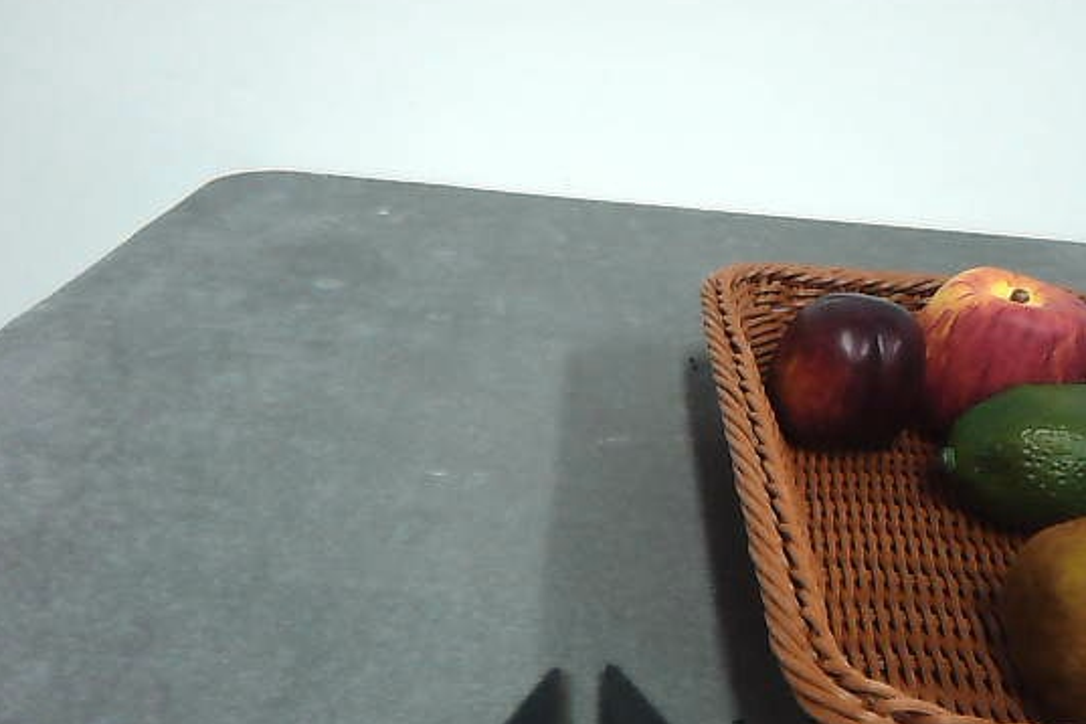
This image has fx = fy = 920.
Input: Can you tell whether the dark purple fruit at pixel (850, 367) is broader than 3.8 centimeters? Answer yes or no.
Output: Yes.
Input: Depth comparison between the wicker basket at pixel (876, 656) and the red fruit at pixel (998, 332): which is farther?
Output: red fruit
